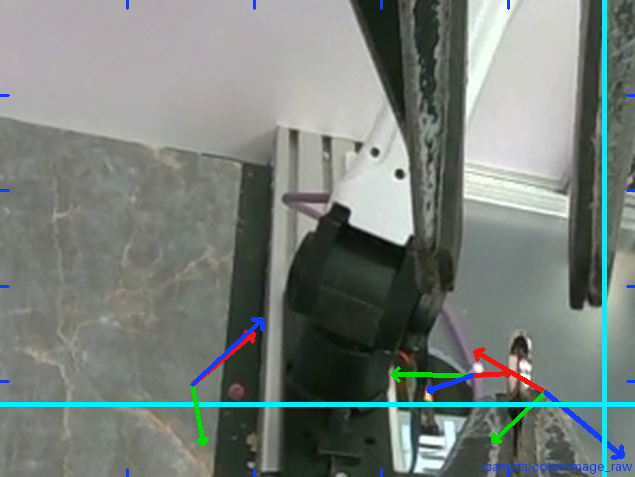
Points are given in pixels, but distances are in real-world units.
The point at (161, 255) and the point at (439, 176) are 0.596 meters apart.
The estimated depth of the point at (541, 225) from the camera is 0.847 meters.
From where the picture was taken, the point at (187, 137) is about 0.865 meters away.
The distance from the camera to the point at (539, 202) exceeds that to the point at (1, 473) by 0.323 meters.
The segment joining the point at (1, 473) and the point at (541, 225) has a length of 0.503 meters.
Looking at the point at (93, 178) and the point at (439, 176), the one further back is the point at (93, 178).
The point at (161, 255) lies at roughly 0.708 meters from the camera.
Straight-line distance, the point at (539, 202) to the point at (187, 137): 0.325 meters.
